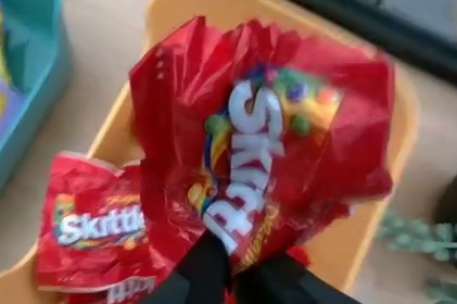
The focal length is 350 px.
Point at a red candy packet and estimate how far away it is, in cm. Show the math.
Location: (263, 101)
Edge pixels: (259, 260), (262, 25)
Apparent span = √((262 - 259)² + (260 - 25)²) = 235 px
True span ≈ 5.4 cm
Depth = focal length · true span / apparent span = 350 · 5.4 / 235 = 8.0 cm
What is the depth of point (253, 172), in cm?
8.1
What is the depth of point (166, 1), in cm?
17.3
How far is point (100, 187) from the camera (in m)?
0.177
